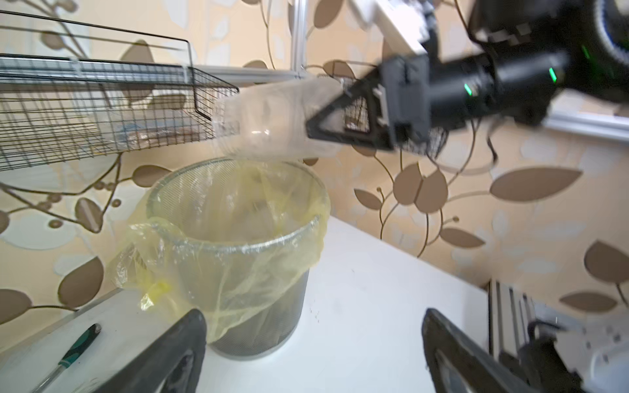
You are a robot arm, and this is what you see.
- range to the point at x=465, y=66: 7.3 inches
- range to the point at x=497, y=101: 7.5 inches
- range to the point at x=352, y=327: 18.3 inches
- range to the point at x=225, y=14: 20.3 inches
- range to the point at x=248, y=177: 17.8 inches
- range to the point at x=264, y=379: 14.9 inches
